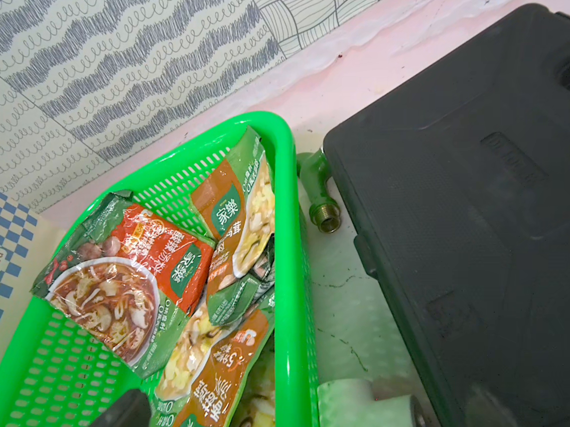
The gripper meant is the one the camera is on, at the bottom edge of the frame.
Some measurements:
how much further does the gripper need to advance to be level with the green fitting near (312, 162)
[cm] Estimated 25.7 centimetres.
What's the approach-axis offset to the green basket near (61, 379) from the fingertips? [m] The green basket near (61, 379): 0.129 metres.
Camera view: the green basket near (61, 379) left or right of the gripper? My answer: left.
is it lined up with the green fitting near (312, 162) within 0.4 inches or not Nope
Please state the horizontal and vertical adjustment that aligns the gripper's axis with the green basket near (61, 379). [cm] It's 20.3 centimetres to the left and 15.5 centimetres down.
